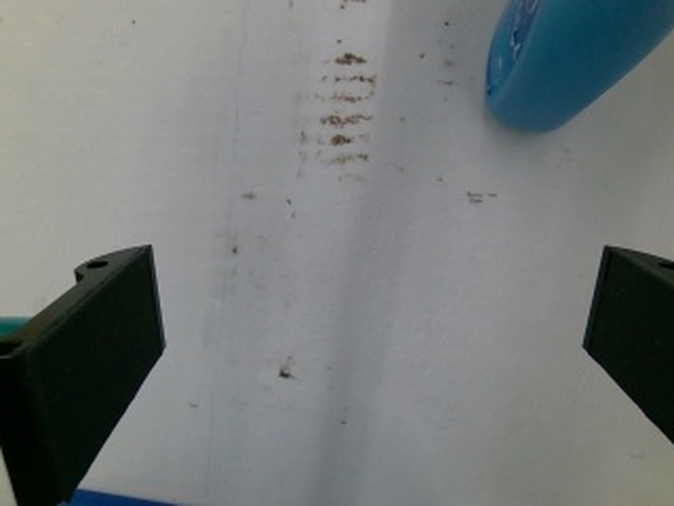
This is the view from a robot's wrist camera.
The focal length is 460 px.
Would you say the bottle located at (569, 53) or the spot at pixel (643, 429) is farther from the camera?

The spot at pixel (643, 429).

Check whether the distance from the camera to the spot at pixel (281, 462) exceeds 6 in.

Yes.

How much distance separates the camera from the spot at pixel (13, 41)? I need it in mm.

270 mm.

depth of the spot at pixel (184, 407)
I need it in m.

0.265 m.

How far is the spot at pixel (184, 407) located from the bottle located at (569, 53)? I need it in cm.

25.8 cm.

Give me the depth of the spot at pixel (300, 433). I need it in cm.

26.0 cm.

